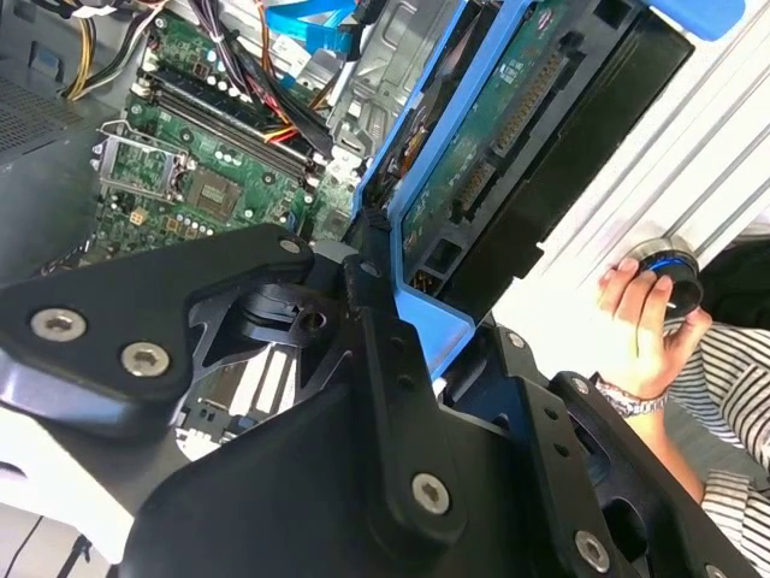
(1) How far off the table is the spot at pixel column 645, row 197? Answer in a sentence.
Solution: Measured up from the table, the spot at pixel column 645, row 197 is at 0 cm.
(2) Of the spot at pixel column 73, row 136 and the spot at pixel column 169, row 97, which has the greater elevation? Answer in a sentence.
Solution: Of the spot at pixel column 73, row 136 and the spot at pixel column 169, row 97, the spot at pixel column 73, row 136 is higher.
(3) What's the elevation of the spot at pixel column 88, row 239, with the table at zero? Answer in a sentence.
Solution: The spot at pixel column 88, row 239 is 0 cm above the table.
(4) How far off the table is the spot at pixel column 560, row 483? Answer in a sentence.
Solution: Relative to the table, the height of the spot at pixel column 560, row 483 is 36 cm.
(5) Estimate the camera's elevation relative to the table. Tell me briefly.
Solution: The lens's height over the table is 41 cm.
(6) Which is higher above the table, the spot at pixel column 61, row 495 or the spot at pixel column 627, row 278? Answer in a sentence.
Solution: The one that's higher is the spot at pixel column 61, row 495.
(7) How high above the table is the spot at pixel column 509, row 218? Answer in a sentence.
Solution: Measured up from the table, the spot at pixel column 509, row 218 is at 31 cm.
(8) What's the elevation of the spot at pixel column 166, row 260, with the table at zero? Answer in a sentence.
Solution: Measured up from the table, the spot at pixel column 166, row 260 is at 34 cm.
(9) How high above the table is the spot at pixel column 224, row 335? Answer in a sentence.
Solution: The spot at pixel column 224, row 335 is 33 cm above the table.
